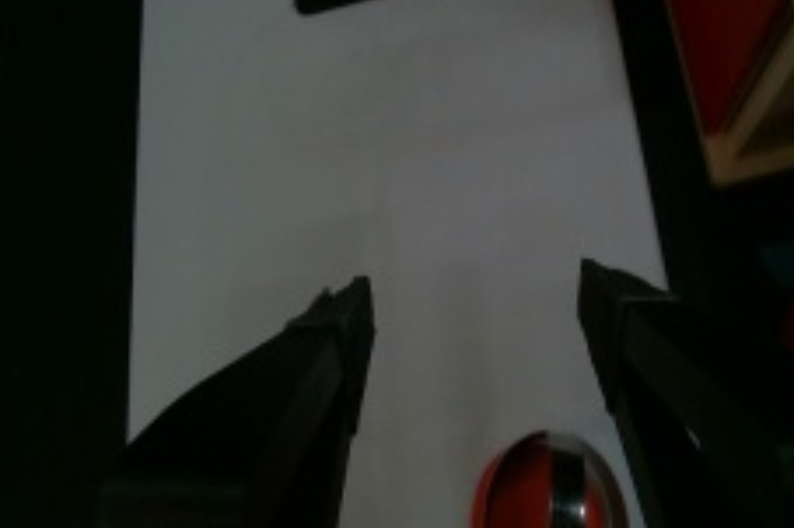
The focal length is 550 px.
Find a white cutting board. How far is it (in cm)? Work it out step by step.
Position in the image: (459, 141)
Edge pixels: (134, 285), (662, 271)
Size in the image = √((662 − 134)² + (285 − 271)²) = 528 px
Actual size ≈ 25.3 cm
Distance from the camera = focal length × actual size / size in the image = 550 × 25.3 / 528 = 26.4 cm
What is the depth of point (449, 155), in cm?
26.5
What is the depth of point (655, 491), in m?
0.109
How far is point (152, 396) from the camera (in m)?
0.258
